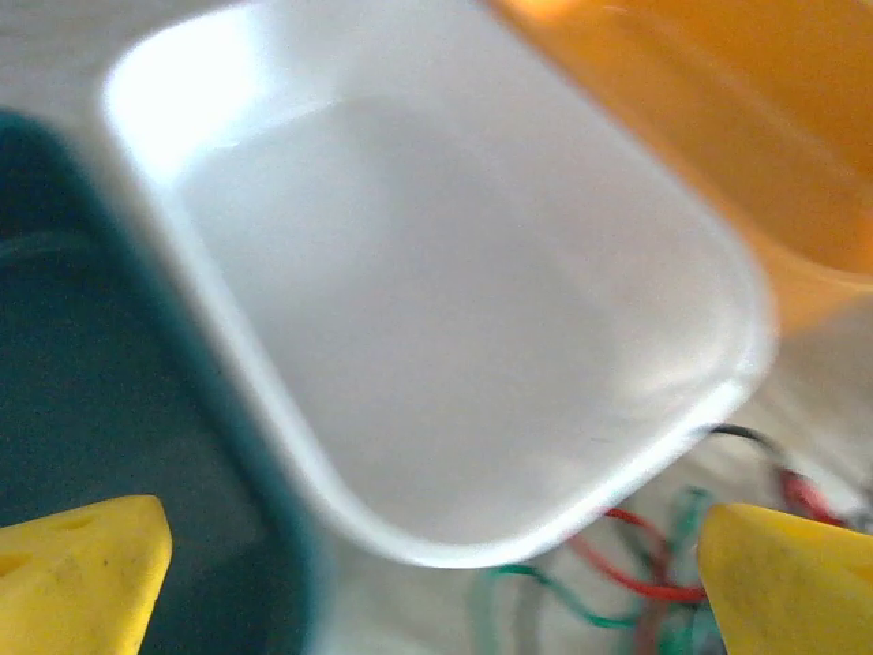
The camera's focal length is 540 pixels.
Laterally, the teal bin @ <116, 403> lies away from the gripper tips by 12.1 cm left.
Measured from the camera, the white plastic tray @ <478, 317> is 23.5 cm away.
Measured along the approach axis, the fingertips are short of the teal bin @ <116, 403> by 10.2 cm.
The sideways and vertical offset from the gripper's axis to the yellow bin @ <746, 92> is 18.5 cm right and 6.2 cm up.
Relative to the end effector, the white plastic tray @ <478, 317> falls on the right.
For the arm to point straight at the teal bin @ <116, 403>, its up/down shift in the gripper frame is 4.3 cm down.
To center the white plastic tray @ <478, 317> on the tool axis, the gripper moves 2.0 cm right and 2.6 cm down.
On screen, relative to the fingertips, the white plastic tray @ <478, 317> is higher.
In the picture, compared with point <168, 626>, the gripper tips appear higher.
